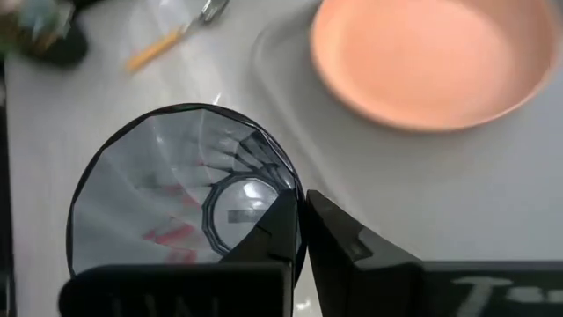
<question>Depth reading at point [529, 200]?</question>
<answer>26.0 centimeters from the camera.</answer>
<question>what is distance of point [236, 171] to the camera</question>
<answer>The camera is 13.2 centimeters from point [236, 171].</answer>
<question>Need to know the nearer one: point [377, 177] or point [299, 59].</question>
<answer>Point [377, 177] is closest.</answer>
<question>How long would a straight line from point [236, 171] to point [377, 177] be?</question>
<answer>They're about 20.5 centimeters apart.</answer>
<question>Using depth, how far is point [359, 70] from point [529, 200]?</question>
<answer>It's about 21.3 centimeters.</answer>
<question>Which is closer: point [359, 70], point [221, 185]?</question>
<answer>Point [221, 185] is closest.</answer>
